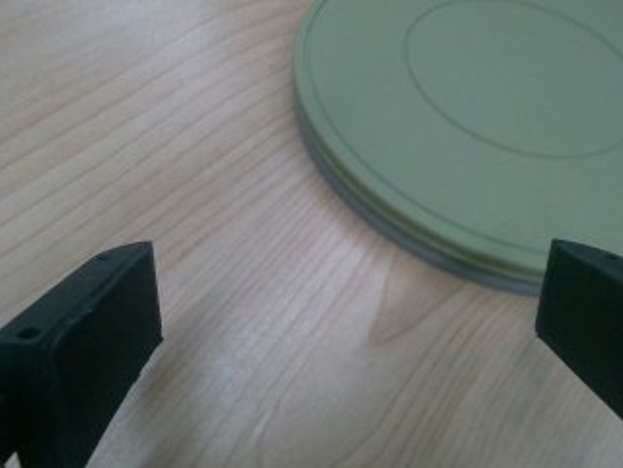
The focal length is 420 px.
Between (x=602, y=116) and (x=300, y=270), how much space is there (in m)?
0.115

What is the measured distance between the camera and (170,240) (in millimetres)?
123

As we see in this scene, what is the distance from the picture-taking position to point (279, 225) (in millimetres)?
129

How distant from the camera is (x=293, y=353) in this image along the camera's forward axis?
0.110 m

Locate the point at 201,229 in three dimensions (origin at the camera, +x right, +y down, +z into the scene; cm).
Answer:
(-3.3, -0.1, 12.6)

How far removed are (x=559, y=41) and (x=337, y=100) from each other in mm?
93

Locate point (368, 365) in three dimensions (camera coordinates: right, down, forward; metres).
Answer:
(0.015, 0.034, 0.110)

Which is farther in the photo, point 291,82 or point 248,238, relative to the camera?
point 291,82

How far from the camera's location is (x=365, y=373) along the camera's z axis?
10.9cm

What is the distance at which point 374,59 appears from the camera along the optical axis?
5.97 inches

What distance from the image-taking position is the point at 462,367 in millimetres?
111

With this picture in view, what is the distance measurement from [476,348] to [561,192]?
5.4cm

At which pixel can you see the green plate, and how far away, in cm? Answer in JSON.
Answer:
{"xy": [513, 137], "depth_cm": 13.6}

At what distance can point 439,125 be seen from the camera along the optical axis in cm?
13.8

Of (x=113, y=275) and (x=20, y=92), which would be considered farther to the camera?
(x=20, y=92)

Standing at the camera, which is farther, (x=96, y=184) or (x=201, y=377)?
(x=96, y=184)

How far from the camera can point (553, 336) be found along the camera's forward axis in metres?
0.088

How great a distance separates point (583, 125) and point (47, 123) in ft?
0.590
